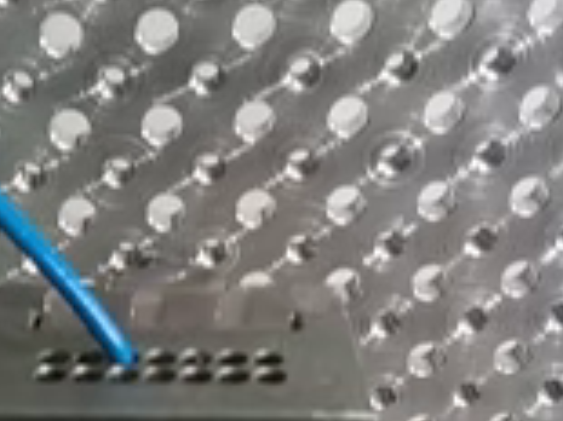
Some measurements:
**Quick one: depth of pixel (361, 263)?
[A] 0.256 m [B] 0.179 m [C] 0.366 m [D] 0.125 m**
A

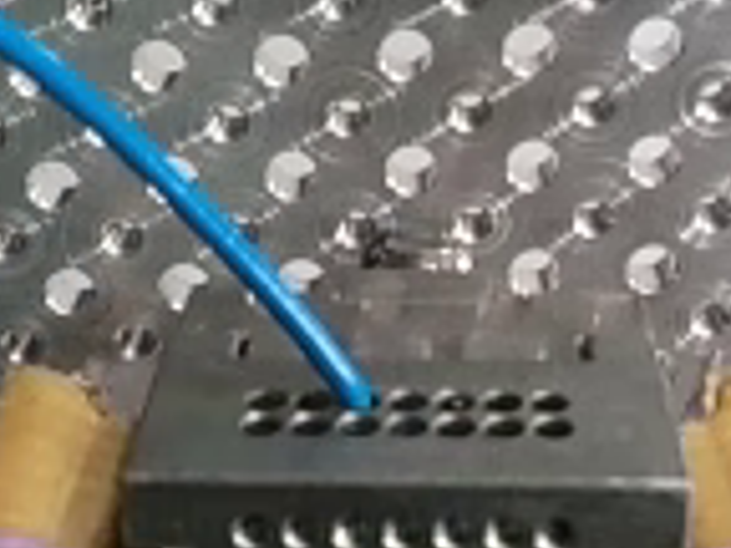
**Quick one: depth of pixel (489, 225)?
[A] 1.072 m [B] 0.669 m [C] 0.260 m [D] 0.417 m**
C

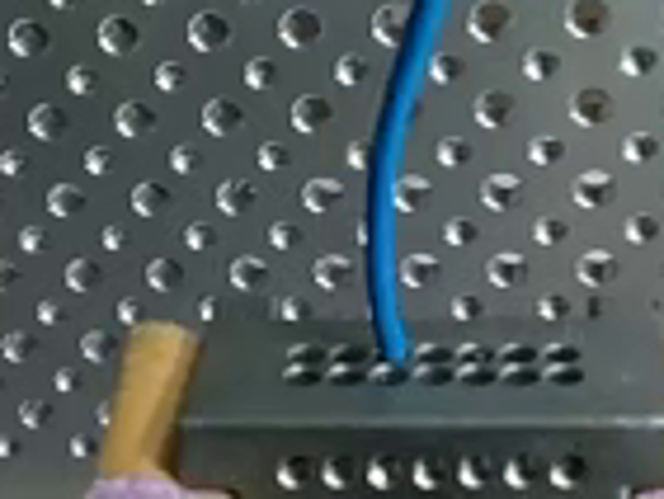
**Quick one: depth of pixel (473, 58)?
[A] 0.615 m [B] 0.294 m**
B

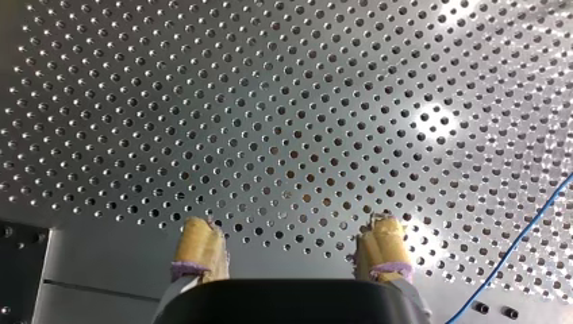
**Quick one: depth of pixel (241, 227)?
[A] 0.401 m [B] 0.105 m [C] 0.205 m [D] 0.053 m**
A

